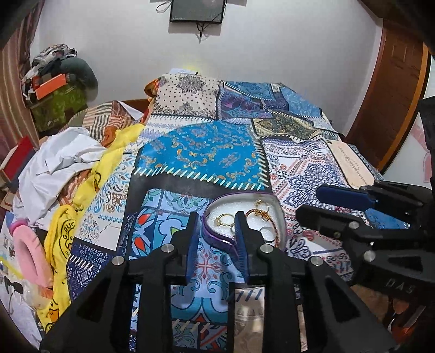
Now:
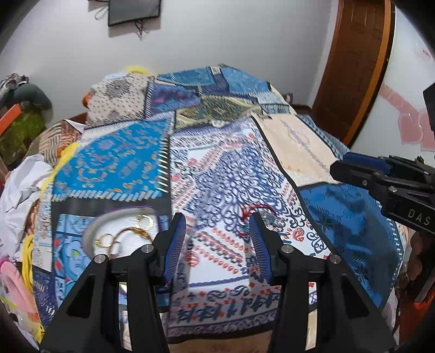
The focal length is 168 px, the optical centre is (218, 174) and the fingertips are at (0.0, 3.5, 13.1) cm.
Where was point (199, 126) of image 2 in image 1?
[281, 138]
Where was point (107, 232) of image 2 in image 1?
[226, 212]
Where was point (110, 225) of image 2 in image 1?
[225, 207]
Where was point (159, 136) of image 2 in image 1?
[249, 139]
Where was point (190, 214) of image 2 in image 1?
[290, 206]
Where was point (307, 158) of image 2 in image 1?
[360, 180]
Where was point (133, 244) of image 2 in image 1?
[253, 224]
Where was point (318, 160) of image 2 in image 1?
[365, 183]
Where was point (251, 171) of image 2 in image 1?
[335, 181]
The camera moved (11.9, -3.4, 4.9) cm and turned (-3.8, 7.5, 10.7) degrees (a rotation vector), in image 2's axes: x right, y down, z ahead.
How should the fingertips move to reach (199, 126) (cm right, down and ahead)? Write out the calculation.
Same point in image 1: (281, 138)
Lens distortion: too large to triangulate
Depth by eye: about 32.2 cm
Right of the camera: about -3.7 cm
Down from the camera: about -9.6 cm
From the fingertips = (right, down, depth) - fingertips = (-3.7, -9.6, 32.2) - (0.0, 3.5, 13.1) = (-3.7, -13.1, 19.1) cm
Is that point where the fingertips would close? no
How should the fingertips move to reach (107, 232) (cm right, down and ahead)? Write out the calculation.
Same point in image 1: (226, 212)
Lens distortion: too large to triangulate
Depth by eye: about 15.2 cm
Right of the camera: about -12.7 cm
Down from the camera: about 6.5 cm
From the fingertips = (right, down, depth) - fingertips = (-12.7, 6.5, 15.2) - (0.0, 3.5, 13.1) = (-12.7, 3.0, 2.1) cm
Is that point where the fingertips would close? no
